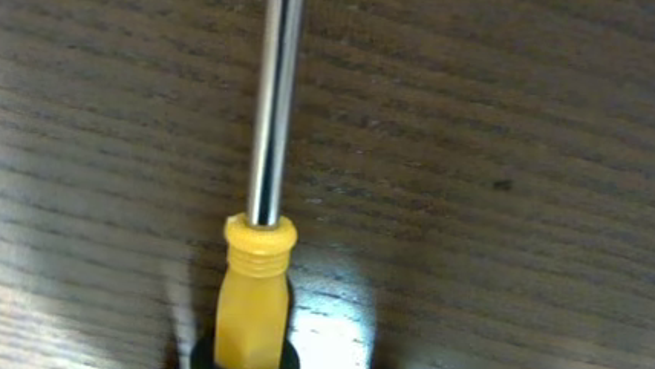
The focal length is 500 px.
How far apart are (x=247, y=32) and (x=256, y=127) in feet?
0.043

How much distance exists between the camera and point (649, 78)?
0.076 metres

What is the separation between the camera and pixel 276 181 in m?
0.074

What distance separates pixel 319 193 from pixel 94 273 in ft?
0.136

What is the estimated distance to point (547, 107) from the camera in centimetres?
7.7

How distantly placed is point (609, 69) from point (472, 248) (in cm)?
3.2

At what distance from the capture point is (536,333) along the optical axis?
9.1cm

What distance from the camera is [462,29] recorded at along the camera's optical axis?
0.072m

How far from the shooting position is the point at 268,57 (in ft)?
0.234

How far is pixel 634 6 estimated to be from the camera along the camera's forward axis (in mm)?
72

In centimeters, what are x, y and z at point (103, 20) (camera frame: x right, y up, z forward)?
(-3.1, 2.3, 6.8)

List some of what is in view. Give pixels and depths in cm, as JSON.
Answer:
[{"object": "screwdriver", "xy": [251, 305], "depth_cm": 7.1}]

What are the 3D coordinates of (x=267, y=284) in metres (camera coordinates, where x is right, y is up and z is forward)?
(-0.009, -0.014, 0.071)

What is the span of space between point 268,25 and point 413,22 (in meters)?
0.020

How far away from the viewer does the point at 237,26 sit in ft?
0.229
